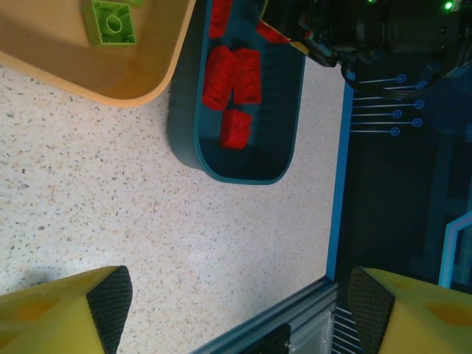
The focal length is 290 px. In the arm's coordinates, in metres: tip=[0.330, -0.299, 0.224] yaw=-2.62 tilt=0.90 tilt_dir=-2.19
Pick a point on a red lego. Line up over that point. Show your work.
Red lego: at (234, 133)
Going straight down, the gripper lands at: (47, 195)
Error right in the image ~ 0.197 m
Error up in the image ~ 0.050 m
Image right, in the arm's axes = (cos(yaw), sin(yaw)) = (cos(-2.62), sin(-2.62)) = (-0.867, -0.498)
Image up, in the arm's axes = (-sin(yaw), cos(yaw)) = (0.498, -0.867)
Move = error right * image right + error up * image up = 0.197 * (-0.867, -0.498) + 0.050 * (0.498, -0.867) = (-0.146, -0.141) m
New position = tip + move = (0.330, -0.299) + (-0.146, -0.141) = (0.184, -0.440) m
Length of the move = sqrt((-0.146)**2 + (-0.141)**2) = 0.203 m
Lined up before the move (within 0.02 m)? 0.203 >= 0.02, so no
